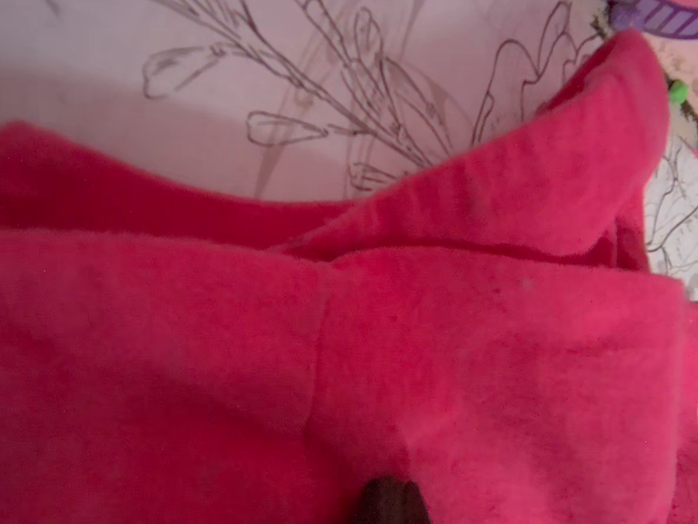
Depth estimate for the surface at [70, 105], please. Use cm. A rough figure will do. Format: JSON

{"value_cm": 8}

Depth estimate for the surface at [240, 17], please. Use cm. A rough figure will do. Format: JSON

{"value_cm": 8}

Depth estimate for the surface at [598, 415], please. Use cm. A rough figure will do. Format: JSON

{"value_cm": 9}

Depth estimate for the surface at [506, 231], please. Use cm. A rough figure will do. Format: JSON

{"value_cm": 9}

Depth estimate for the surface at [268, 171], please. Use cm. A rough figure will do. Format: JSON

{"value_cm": 9}

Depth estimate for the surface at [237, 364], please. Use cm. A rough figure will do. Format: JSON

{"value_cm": 8}

